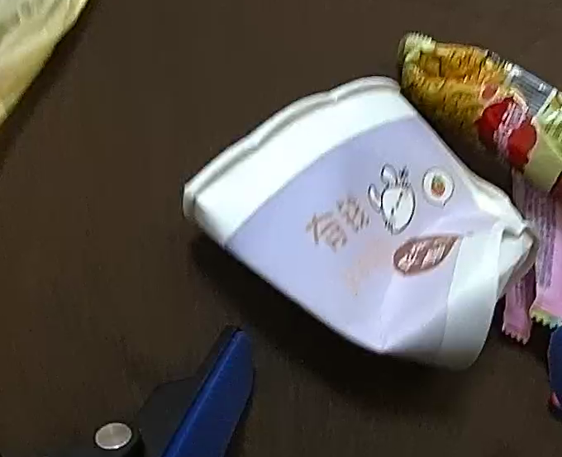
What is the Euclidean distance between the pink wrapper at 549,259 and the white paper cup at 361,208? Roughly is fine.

about 0.08 m

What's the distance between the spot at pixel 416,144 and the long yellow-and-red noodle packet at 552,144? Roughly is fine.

about 0.05 m

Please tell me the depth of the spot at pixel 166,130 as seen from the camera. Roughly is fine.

about 0.16 m

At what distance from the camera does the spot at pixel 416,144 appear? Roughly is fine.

about 0.16 m

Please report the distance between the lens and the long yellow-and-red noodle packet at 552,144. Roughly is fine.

about 0.16 m

